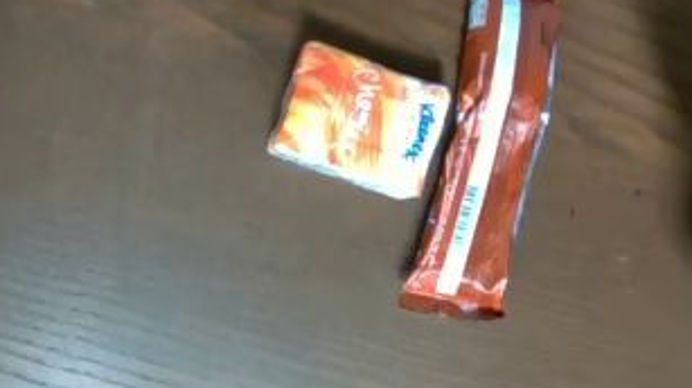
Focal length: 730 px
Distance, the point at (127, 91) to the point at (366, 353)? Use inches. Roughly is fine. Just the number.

7

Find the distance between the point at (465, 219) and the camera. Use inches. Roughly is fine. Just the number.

14

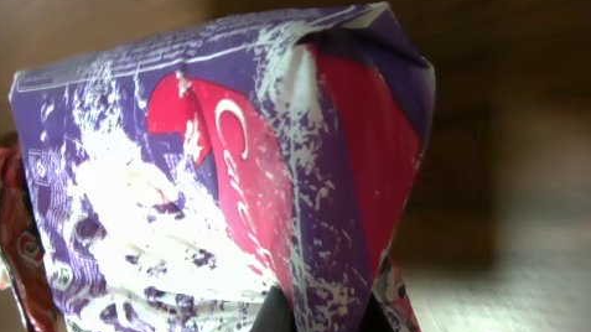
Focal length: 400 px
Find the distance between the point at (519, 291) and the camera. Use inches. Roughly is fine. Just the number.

5

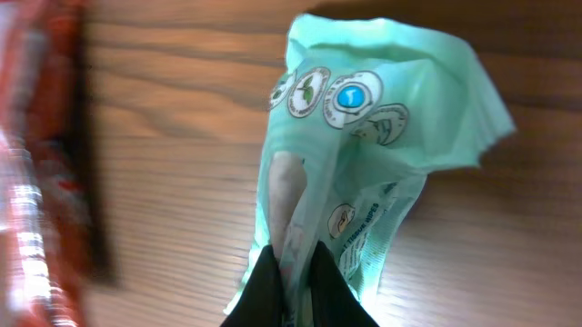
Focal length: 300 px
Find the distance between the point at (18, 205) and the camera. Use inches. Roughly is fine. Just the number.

5

